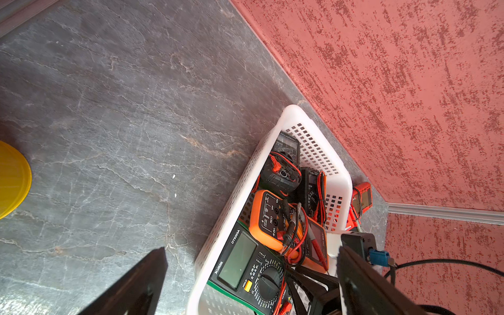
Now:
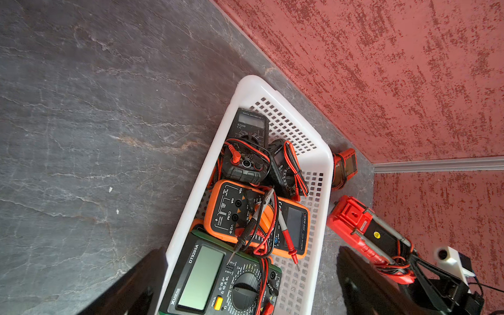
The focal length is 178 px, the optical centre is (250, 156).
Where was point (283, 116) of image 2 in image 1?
[313, 141]
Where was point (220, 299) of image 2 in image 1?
[249, 283]
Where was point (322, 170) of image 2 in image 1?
[341, 194]
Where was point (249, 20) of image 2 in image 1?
[289, 61]
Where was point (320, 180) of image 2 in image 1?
[339, 203]
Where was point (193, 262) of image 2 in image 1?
[234, 243]
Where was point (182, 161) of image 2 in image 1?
[226, 165]
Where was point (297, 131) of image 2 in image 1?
[323, 156]
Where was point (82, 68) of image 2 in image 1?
[171, 83]
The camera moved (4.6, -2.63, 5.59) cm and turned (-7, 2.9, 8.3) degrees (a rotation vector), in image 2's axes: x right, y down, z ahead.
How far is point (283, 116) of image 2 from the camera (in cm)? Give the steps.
In image 1: (313, 141)
Lens distortion: small
Without the rotation = (313, 141) rotated by (7, -2.9, -8.3) degrees = (300, 111)
Shift in x = 300 - 283 = 17 px
Pixels from centre = 300 - 250 = 50 px
Depth = (focal length * move right - pixels from centre * move ahead) / shift = (178 * 4.6 - 50 * 5.59) / 17 = (818.8 - 279.5) / 17 = 539.3 / 17 = 31.7 cm
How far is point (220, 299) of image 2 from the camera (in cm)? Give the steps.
In image 1: (249, 283)
Lens distortion: small, but non-square pixels can throw off triangulation
Depth ≈ 22.2 cm
